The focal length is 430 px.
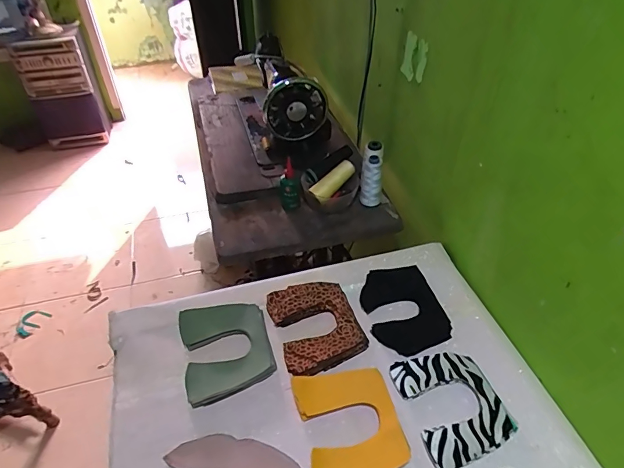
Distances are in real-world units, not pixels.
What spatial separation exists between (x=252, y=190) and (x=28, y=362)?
118.4cm

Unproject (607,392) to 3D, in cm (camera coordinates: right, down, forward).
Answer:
(35.2, 19.0, 51.9)

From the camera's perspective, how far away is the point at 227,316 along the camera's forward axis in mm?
706

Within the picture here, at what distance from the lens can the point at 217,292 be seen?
761 mm

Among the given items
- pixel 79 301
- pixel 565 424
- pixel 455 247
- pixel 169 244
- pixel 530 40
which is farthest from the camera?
pixel 169 244

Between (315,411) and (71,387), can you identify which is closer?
(315,411)

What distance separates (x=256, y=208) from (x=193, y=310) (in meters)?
0.332

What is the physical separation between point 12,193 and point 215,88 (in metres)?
1.683

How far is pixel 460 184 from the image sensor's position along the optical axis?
30.56 inches

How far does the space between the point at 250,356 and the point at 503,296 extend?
40.3 cm

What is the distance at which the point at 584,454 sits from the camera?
57.5 cm

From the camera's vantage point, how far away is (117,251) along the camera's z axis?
203.5 cm

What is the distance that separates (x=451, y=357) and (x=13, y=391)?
3.845ft

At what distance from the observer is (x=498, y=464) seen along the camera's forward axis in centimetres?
55.0

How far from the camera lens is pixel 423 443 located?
0.565m

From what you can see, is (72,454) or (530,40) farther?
(72,454)

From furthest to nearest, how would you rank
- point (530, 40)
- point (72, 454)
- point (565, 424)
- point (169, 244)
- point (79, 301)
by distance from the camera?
1. point (169, 244)
2. point (79, 301)
3. point (72, 454)
4. point (565, 424)
5. point (530, 40)

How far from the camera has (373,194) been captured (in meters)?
0.940

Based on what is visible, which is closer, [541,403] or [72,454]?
[541,403]

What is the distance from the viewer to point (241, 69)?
4.701 ft

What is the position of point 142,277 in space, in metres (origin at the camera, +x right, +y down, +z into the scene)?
(-0.717, 0.183, 1.841)

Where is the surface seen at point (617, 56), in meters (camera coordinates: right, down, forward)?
(0.312, -0.182, 0.443)

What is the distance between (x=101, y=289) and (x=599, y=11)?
1.821m
